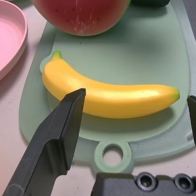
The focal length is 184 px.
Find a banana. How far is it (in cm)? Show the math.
Location: (112, 97)
Endpoints: (42, 73), (161, 110)
Apparent span = √((161 - 42)² + (110 - 73)²) = 125 px
Actual span ≈ 13.3 cm
Distance from the camera = focal length · actual span / apparent span = 184 · 13.3 / 125 = 19.6 cm
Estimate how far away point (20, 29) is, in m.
0.278
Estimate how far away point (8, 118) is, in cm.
20.6
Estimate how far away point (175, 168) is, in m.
0.173
